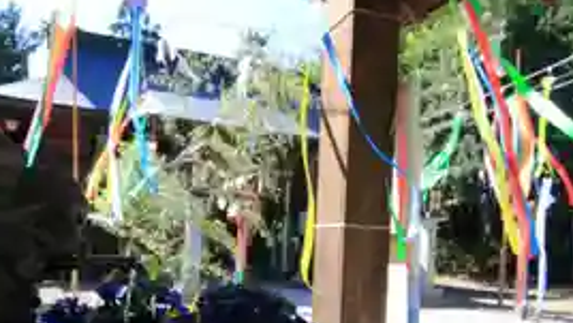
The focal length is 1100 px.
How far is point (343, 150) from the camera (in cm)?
378.1
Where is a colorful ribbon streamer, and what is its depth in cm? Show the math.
Position in the image: (308, 185)
Edge pixels: (304, 71), (308, 287)
Apparent size = sqrt((308 - 304)**2 + (287 - 71)**2) = 216 px
Physical size ~ 90.1 cm
Depth = focal length * physical size / apparent size = 1100 * 90.1 / 216 = 458.8 cm
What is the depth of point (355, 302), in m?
3.764
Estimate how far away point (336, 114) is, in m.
3.813
